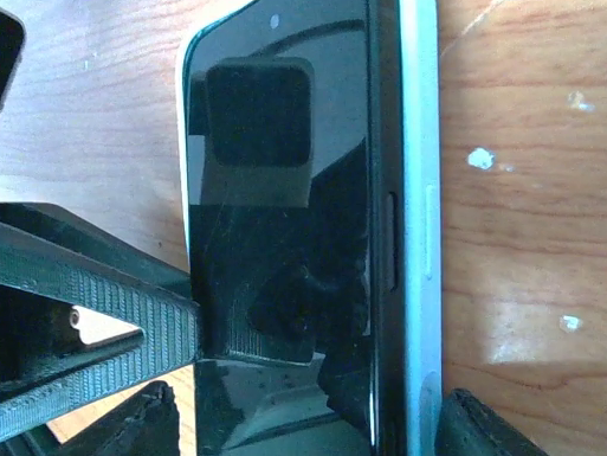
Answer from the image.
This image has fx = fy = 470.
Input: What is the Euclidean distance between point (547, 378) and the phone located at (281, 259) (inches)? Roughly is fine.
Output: 2 in
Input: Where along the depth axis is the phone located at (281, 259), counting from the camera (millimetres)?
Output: 104 mm
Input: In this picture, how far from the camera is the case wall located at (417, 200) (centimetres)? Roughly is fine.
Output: 9 cm
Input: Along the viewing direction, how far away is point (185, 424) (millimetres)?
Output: 171 mm
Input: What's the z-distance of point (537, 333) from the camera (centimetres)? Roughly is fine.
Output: 8 cm
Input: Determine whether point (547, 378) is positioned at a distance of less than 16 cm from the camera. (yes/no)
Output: yes
